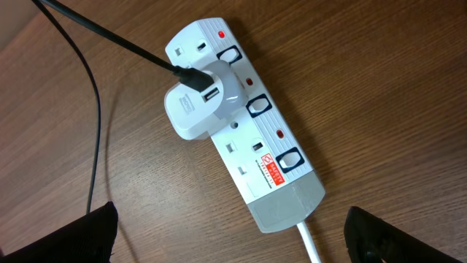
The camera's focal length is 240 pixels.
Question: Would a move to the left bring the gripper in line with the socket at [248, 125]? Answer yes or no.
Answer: No.

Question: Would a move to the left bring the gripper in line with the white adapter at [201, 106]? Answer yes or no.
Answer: Yes.

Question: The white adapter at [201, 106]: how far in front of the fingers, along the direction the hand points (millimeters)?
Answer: Around 108 millimeters to go.

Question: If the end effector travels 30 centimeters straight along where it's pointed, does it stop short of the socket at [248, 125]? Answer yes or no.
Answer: No.

